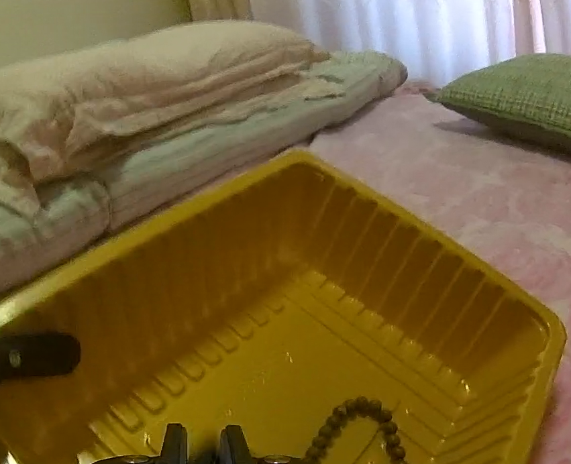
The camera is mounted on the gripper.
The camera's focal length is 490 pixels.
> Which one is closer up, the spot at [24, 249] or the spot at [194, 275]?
the spot at [194, 275]
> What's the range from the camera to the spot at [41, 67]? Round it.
23 inches
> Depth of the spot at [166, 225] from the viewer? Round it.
10 inches
